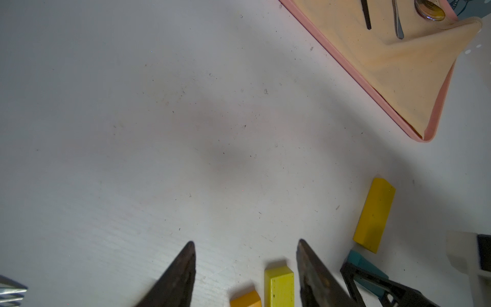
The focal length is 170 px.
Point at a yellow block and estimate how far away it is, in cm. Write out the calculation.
Position in the image: (369, 231)
Edges: (364, 247), (386, 180)
Apparent span = √((386 − 364)² + (247 − 180)²) = 71 px
Actual span ≈ 9.0 cm
Depth = focal length × actual span ÷ apparent span = 170 × 9.0 ÷ 71 = 21.5 cm
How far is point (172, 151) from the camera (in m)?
0.164
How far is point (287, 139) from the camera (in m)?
0.206
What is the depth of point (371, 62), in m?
0.248
